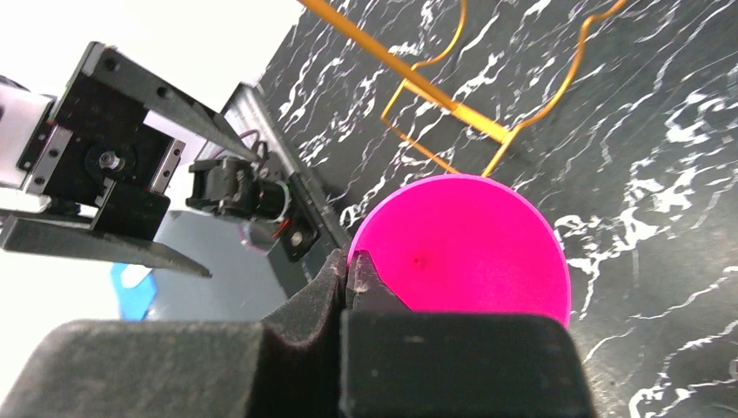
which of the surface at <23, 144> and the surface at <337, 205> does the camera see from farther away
surface at <337, 205>
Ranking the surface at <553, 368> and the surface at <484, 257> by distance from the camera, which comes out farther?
surface at <484, 257>
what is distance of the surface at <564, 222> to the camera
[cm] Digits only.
34.5
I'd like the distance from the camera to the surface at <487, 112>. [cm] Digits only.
40.9
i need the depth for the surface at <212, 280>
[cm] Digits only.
70.8
